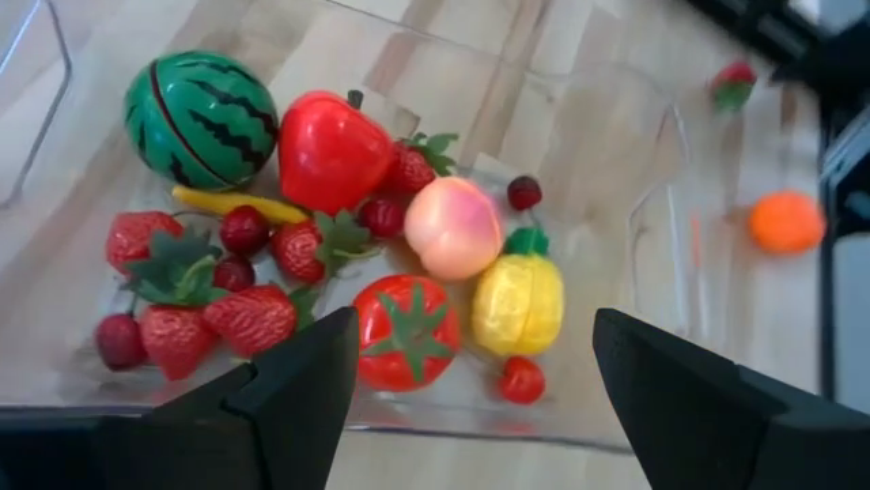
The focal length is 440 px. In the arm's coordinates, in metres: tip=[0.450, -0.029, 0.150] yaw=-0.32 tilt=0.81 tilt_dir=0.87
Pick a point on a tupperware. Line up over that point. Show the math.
Tupperware: pixel (653, 204)
Where the gripper would land: (388, 370)
Gap right in the picture: about 0.211 m
Gap up in the picture: about 0.135 m
Picture right, in the arm's axes = (cos(yaw), sin(yaw)) = (cos(-0.32), sin(-0.32)) = (0.949, -0.315)
Picture up, in the arm's axes = (-sin(yaw), cos(yaw)) = (0.315, 0.949)
Move = gap right * picture right + gap up * picture up = 0.211 * (0.949, -0.315) + 0.135 * (0.315, 0.949) = (0.243, 0.062) m
Goal = tip + move = (0.450, -0.029) + (0.243, 0.062) = (0.693, 0.033) m
Length of the move = sqrt(0.243^2 + 0.062^2) = 0.251 m
Lined up before moving (within 0.02 m)? 0.251 >= 0.02, so no
